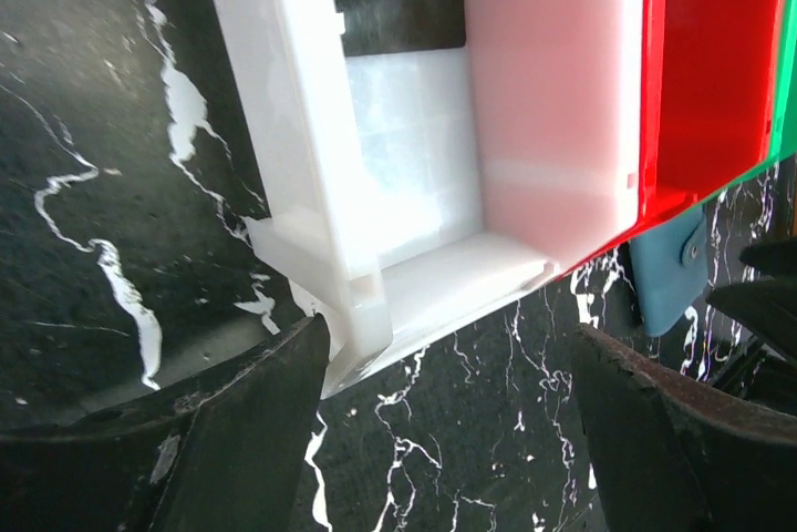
fingertips to the white bin @ column 314, row 200, forward component along the gripper's pointing direction only?
15 mm.
Does the hand's line of travel pass the white bin @ column 314, row 200 at a distance of 28 mm or less? Answer yes or no.
No.
